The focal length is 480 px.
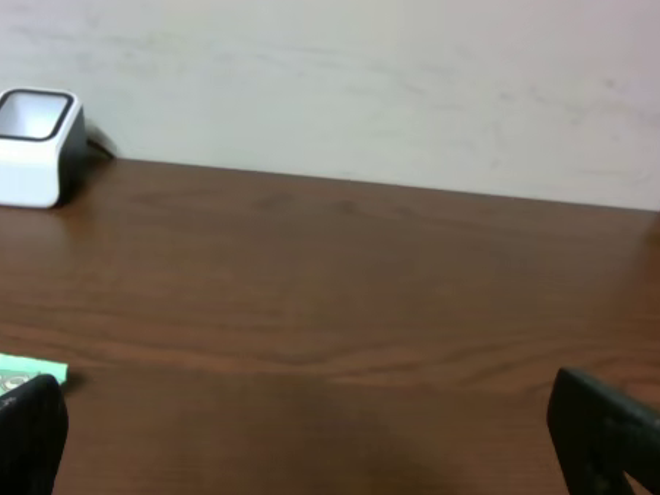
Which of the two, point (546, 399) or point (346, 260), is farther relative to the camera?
point (346, 260)

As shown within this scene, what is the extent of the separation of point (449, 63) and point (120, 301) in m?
0.45

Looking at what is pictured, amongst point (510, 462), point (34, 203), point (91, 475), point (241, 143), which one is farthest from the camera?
point (241, 143)

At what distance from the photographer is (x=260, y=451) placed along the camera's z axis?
268mm

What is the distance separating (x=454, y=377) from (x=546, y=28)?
1.427 ft

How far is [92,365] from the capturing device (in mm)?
300

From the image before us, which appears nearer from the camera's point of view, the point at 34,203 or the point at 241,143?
the point at 34,203

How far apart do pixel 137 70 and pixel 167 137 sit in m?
0.08

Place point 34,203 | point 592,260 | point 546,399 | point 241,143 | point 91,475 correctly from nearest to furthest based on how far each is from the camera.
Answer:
point 91,475, point 546,399, point 34,203, point 592,260, point 241,143

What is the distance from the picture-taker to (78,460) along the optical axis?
24.4 centimetres

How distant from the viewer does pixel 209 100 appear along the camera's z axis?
0.56 meters

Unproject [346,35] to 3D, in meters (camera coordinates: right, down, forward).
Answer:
(0.018, -0.241, 0.539)

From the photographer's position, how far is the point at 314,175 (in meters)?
0.62

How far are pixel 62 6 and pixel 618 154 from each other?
70.2 cm

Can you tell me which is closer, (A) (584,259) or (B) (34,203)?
(B) (34,203)

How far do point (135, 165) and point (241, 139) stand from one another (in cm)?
13.6

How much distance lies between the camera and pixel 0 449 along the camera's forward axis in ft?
0.23

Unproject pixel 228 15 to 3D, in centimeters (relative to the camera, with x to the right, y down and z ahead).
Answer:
(-11.3, -25.8, 51.6)

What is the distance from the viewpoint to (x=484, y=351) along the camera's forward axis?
0.38 metres

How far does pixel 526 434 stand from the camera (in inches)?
12.28

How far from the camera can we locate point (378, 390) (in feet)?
1.06

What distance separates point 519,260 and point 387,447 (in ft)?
0.98

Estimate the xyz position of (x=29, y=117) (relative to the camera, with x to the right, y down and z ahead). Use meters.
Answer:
(-0.305, -0.132, 0.459)
